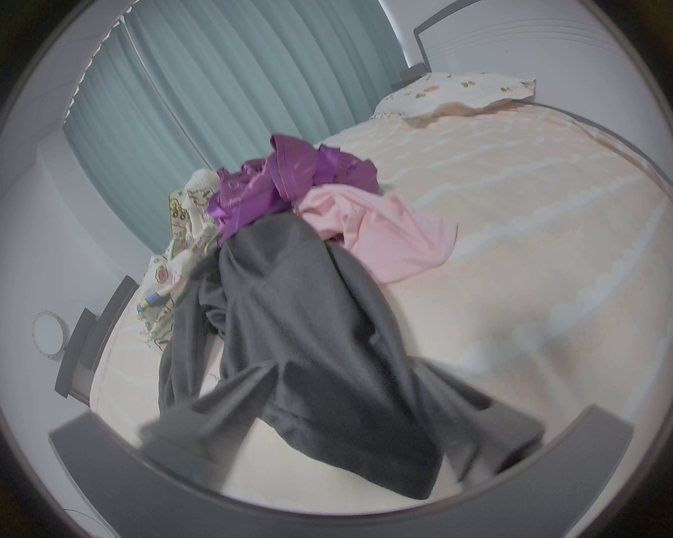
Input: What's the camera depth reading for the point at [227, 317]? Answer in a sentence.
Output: Seen from the camera, the point at [227, 317] lies at a depth of 0.12 m.
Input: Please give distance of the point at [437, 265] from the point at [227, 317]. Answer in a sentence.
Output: The actual distance between the point at [437, 265] and the point at [227, 317] is close to 0.16 m.
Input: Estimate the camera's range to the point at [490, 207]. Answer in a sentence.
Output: The z-distance from the camera to the point at [490, 207] is 0.12 m.
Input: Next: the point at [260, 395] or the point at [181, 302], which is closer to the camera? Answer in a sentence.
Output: The point at [260, 395] and the point at [181, 302] differ in depth, and the closer of them is the point at [260, 395].
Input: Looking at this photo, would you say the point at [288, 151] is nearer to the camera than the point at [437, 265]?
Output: no
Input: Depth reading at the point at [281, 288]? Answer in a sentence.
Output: In this image, the depth of the point at [281, 288] is roughly 0.11 m.
